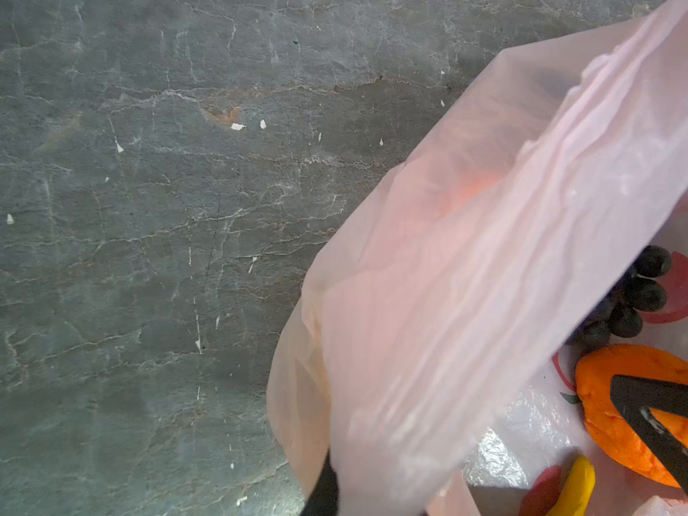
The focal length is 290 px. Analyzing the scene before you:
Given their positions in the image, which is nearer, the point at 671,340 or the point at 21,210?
the point at 21,210

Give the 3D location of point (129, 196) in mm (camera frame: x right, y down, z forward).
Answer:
(-108, -30, 155)

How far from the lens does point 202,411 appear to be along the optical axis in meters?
0.144

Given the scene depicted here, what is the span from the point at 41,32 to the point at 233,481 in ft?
0.774

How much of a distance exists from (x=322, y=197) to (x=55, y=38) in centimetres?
16.1

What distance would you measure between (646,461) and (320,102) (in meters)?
0.263

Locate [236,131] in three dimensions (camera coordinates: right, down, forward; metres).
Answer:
(-0.061, -0.069, 0.170)

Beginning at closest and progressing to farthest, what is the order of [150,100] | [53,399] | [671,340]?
[53,399] < [150,100] < [671,340]

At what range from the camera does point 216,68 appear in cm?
17.4

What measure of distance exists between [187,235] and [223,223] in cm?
1.8

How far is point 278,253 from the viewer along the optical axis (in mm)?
162

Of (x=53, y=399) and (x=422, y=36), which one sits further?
(x=422, y=36)

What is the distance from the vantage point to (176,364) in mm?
146

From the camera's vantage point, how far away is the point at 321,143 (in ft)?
0.581

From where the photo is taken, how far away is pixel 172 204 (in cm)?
15.8

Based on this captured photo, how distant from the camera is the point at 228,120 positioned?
0.170 metres

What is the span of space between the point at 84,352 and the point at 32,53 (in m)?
0.147

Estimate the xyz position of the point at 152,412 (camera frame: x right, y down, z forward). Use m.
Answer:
(-0.086, 0.065, 0.141)

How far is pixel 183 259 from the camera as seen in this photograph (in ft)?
0.506

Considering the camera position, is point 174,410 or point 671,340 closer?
point 174,410

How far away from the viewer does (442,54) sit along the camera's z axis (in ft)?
0.674

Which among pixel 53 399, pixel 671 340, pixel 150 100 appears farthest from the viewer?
pixel 671 340

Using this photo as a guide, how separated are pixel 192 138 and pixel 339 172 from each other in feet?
0.271
